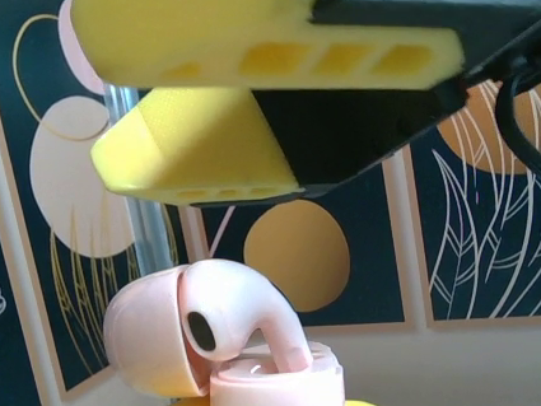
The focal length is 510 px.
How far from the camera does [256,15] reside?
2.72 inches

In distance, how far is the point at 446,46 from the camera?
0.083m

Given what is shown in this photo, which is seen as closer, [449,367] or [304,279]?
[449,367]

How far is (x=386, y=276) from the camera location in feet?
2.431

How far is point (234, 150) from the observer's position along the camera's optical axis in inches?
6.33

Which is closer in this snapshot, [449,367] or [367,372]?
[449,367]

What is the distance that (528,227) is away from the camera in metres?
0.659

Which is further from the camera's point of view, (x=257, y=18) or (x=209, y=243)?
(x=209, y=243)

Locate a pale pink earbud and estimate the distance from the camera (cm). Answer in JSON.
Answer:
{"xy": [234, 309], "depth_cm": 7.2}

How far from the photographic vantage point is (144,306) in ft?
0.248

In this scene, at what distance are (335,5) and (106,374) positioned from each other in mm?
786

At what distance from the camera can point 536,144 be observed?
64.6 centimetres

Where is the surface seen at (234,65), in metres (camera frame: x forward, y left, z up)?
(0.080, 0.005, 0.021)

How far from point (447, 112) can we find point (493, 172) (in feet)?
1.946

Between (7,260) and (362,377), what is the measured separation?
1.752 feet

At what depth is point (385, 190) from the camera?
0.728 metres

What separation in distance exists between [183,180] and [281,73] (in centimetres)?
7.5

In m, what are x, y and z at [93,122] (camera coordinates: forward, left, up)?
(0.815, 0.281, 0.126)
